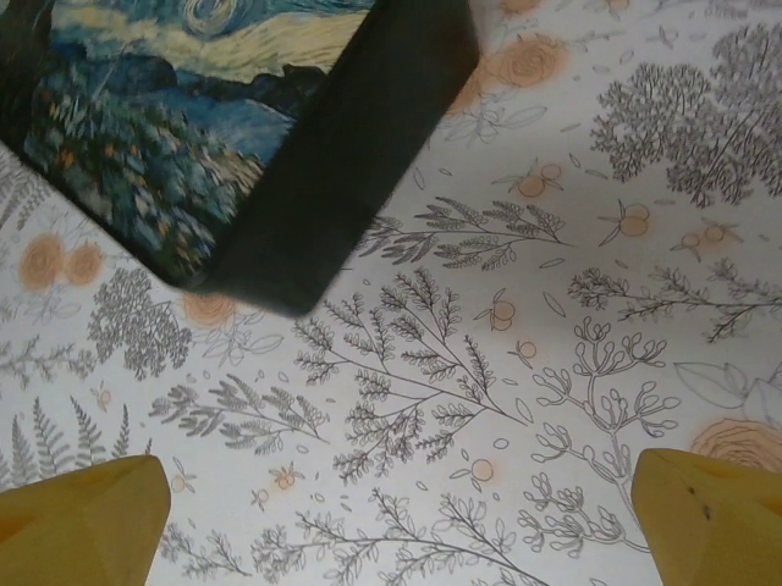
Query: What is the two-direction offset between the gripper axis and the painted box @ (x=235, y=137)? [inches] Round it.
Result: left by 2 inches, up by 2 inches
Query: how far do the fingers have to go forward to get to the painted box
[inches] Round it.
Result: approx. 4 inches
